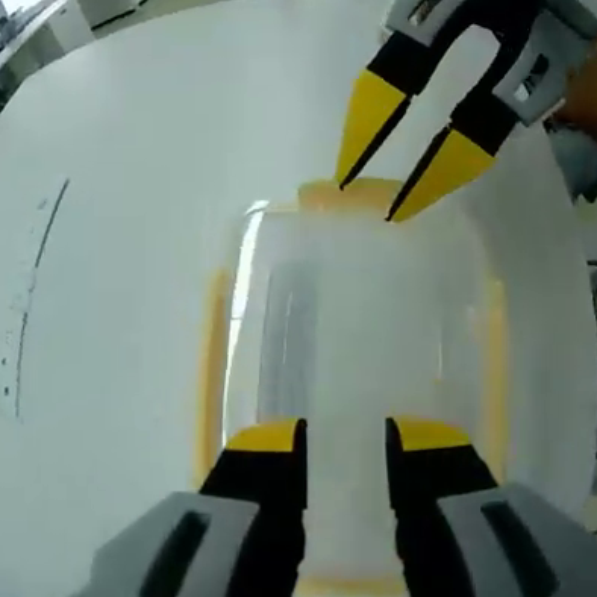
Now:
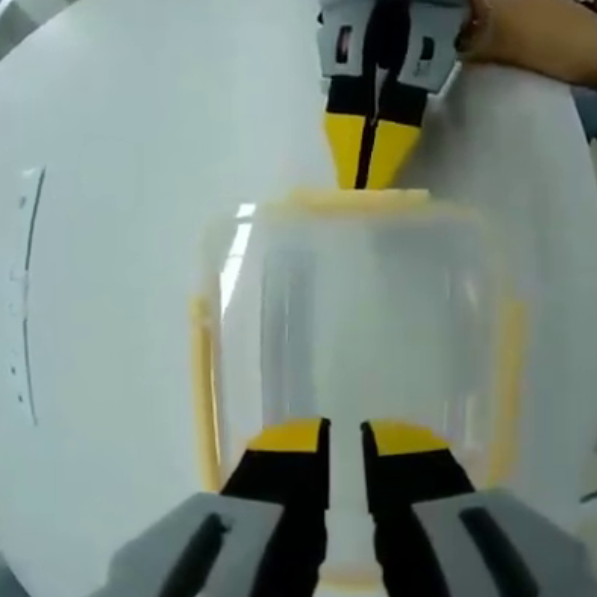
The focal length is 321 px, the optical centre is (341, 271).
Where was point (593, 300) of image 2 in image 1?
[584, 321]
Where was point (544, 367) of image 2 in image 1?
[542, 384]
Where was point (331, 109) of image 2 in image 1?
moved
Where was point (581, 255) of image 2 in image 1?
[569, 280]
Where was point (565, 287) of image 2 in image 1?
[557, 308]
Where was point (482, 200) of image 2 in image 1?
[476, 231]
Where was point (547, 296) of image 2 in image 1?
[540, 316]
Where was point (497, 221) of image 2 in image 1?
[490, 250]
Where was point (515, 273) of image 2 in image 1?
[509, 295]
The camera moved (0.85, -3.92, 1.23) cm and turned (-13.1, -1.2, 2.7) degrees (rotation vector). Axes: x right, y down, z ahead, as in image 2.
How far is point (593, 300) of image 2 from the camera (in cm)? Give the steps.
In image 1: (584, 321)
Lens distortion: too large to triangulate
Depth by eye ≈ 19.5 cm
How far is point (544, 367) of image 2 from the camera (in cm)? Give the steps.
In image 1: (542, 384)
Lens distortion: too large to triangulate
Depth by eye ≈ 19.2 cm
